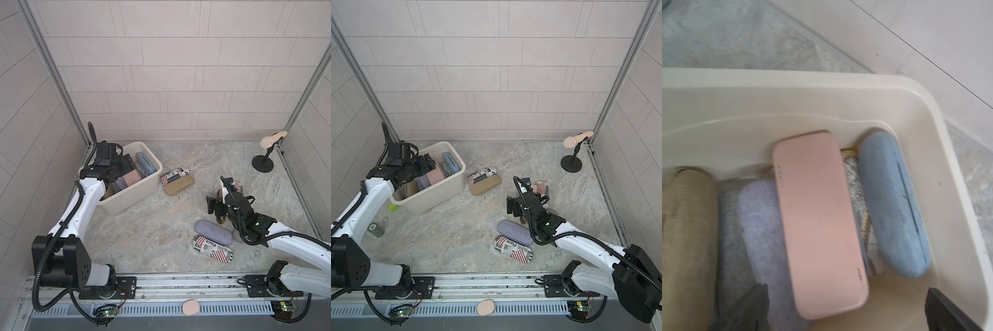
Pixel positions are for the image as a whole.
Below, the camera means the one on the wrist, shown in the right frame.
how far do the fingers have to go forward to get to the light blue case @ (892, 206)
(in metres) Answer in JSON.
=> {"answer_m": 0.115}
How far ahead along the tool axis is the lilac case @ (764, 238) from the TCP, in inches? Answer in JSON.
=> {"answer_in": 3.8}
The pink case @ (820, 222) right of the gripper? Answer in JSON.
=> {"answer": false}
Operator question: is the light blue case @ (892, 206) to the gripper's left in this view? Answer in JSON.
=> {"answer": false}
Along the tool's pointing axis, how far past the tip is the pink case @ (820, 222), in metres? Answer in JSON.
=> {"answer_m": 0.092}
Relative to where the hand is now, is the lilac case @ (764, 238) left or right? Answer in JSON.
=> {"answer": "left"}
